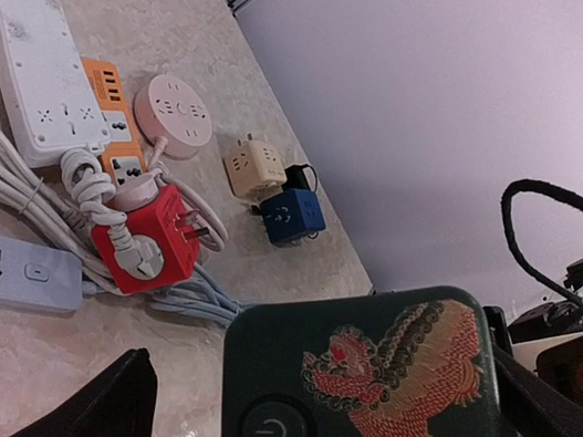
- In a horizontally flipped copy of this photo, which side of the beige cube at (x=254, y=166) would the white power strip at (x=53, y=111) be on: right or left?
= right
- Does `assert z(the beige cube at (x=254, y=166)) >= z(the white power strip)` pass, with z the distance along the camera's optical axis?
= yes
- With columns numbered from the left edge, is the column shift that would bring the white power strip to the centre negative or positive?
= positive
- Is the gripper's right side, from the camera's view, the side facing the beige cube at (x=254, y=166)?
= no
